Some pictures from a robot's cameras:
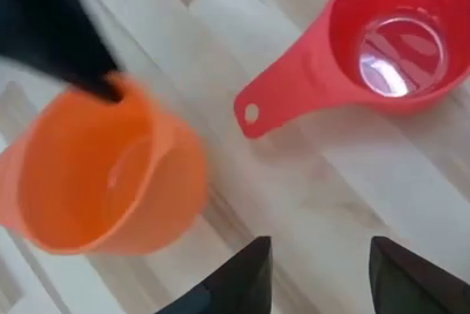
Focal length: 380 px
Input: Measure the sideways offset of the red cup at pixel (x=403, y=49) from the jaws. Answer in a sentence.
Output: With respect to the gripper tips, the lateral displacement of the red cup at pixel (x=403, y=49) is 5.9cm to the right.
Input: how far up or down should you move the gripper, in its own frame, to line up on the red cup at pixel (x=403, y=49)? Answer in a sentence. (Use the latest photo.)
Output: Aligning the fingers with the red cup at pixel (x=403, y=49), as seen in the wrist camera, takes a vertical move of 5.6cm up.
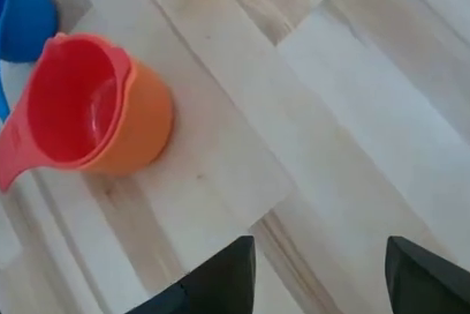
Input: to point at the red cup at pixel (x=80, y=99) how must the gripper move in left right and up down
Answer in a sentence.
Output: To aim the arm at the red cup at pixel (x=80, y=99), jog it 15.8cm to the left and 2.3cm up.
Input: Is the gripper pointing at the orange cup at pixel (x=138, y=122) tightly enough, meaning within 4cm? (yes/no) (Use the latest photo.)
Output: no
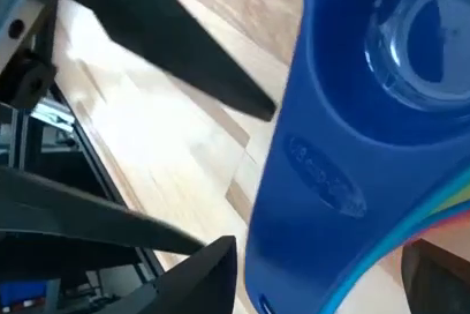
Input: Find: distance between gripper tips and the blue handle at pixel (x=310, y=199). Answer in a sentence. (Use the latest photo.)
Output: Measured at the fingertips, my distance to the blue handle at pixel (x=310, y=199) is 2.2cm.
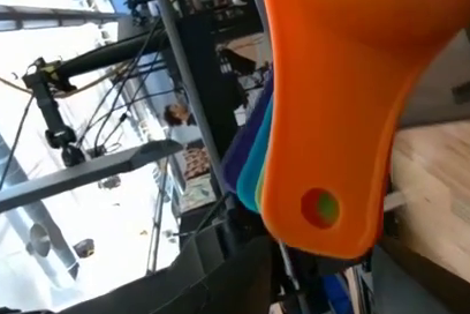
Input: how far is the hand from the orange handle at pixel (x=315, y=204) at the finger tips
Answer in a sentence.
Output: The orange handle at pixel (x=315, y=204) lies roughly 2.4cm from the fingertips.
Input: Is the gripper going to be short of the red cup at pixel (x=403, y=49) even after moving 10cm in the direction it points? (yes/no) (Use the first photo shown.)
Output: yes
